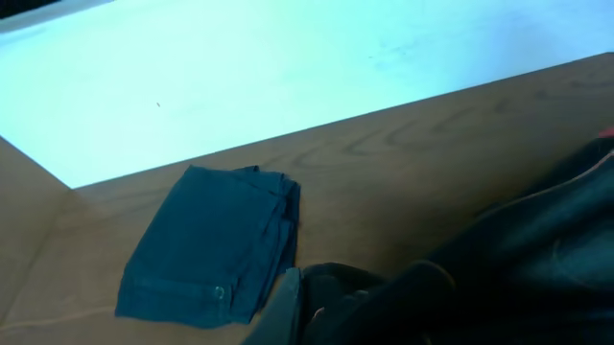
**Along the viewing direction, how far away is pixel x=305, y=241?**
56.0 centimeters

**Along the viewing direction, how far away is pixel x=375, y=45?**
61.6 centimeters

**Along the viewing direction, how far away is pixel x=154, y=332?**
51.2 centimeters

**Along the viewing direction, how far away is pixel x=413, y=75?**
67.7 centimeters

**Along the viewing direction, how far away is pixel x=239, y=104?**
68.3 centimeters

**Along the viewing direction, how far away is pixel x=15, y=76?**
58.3 centimeters

